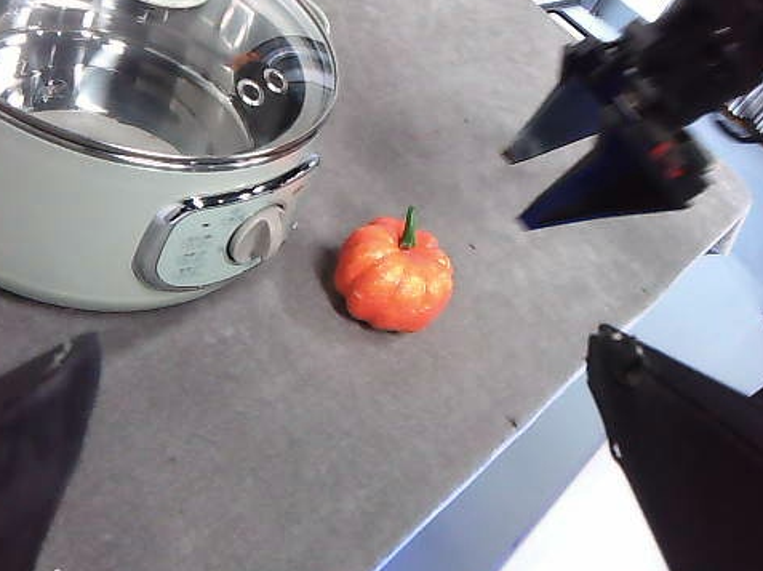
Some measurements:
Q: If this photo were turned upside down, would the pumpkin show up to the left or right of the knob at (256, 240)?
a. right
b. left
A: b.
Q: In top-left-origin pixel coordinates, is the y of the lid minus the y of the knob positive or negative?
a. positive
b. negative
A: b.
Q: Which edge of the image, left or right, should be trimmed inward to remove the knob while keeping the pumpkin?
a. right
b. left
A: b.
Q: If the gripper moved sideways into the lid, which side of the gripper, right or left, would trail behind the contact, as the camera sees it?
a. left
b. right
A: b.
